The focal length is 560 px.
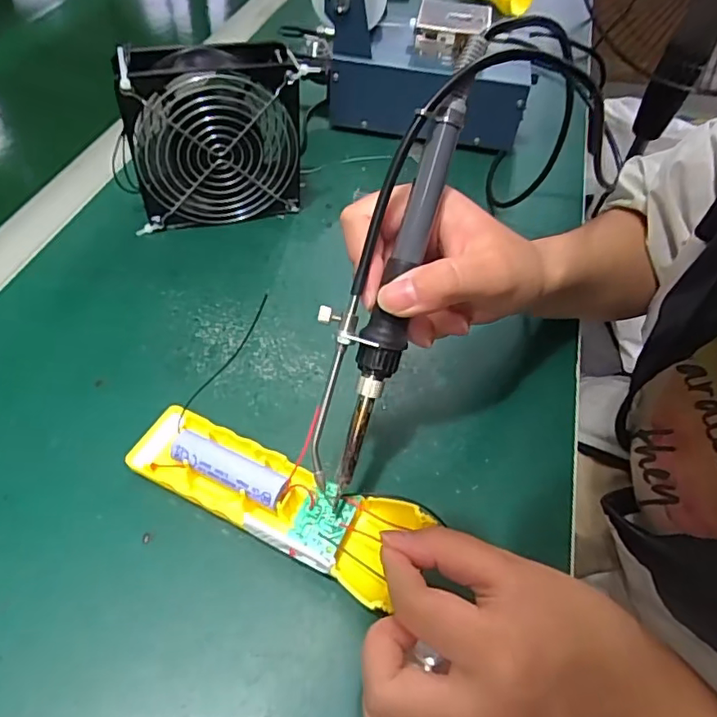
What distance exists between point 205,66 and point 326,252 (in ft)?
0.501

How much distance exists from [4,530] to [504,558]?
0.823 ft

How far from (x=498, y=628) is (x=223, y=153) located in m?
0.349

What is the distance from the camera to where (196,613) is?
0.276 meters

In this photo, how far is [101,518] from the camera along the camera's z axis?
0.298 metres

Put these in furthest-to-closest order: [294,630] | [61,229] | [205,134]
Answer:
1. [61,229]
2. [205,134]
3. [294,630]

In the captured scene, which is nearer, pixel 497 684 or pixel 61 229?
pixel 497 684

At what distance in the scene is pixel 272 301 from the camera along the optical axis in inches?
15.89

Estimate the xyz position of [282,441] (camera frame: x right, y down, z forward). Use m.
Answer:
(-0.045, 0.049, 0.334)

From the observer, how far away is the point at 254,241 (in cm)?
44.2

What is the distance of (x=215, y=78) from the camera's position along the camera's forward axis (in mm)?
361

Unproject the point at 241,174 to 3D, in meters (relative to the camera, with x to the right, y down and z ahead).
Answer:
(-0.089, -0.139, 0.421)

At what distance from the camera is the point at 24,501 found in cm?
30.2

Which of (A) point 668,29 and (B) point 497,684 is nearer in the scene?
(B) point 497,684

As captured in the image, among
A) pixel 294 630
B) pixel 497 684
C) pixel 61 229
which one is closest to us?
pixel 497 684

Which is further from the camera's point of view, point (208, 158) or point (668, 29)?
point (668, 29)

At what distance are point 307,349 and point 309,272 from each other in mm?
79

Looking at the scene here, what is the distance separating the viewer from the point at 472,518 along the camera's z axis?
0.313m

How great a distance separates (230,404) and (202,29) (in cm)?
131.1

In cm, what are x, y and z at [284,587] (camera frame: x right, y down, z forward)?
(-3.8, 11.7, 28.7)

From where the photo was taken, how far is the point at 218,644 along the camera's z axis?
0.881 feet

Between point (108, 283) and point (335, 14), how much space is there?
0.291 m

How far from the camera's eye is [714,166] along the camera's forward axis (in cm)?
34.4
